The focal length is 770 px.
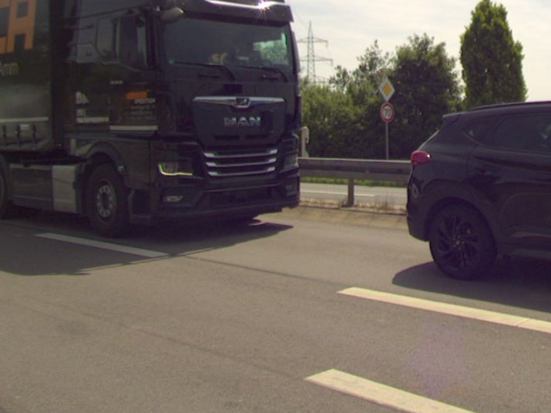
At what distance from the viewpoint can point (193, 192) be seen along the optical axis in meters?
10.1

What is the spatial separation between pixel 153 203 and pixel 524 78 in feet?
74.9

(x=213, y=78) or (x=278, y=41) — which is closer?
(x=213, y=78)

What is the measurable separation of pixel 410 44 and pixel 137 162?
1764 inches

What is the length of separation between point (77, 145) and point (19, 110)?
195 cm

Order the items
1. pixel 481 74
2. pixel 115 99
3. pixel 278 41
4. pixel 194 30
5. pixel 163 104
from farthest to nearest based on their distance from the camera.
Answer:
pixel 481 74
pixel 194 30
pixel 278 41
pixel 115 99
pixel 163 104

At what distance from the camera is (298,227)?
11.4 m

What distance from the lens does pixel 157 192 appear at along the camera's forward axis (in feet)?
32.8

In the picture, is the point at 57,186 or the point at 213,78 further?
the point at 57,186

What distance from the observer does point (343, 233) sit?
10682 mm

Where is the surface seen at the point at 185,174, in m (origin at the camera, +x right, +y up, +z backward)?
(-1.12, 0.41, -10.08)

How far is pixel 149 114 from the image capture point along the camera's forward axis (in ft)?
33.0

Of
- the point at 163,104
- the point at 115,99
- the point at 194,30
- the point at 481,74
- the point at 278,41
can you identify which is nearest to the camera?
the point at 163,104

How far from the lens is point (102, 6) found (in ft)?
34.3

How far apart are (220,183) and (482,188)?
4.34 m

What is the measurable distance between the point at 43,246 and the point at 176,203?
1.88 meters

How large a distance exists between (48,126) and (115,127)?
2238mm

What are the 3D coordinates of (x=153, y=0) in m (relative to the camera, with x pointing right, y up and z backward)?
(-1.53, 2.54, -9.86)

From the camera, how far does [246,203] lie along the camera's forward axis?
10.9 meters

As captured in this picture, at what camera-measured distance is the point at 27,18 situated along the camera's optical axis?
479 inches

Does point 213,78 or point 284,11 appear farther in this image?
point 284,11

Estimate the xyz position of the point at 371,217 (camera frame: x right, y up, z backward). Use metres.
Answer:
(1.41, -0.16, -11.27)

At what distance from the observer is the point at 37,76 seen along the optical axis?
12.1 meters
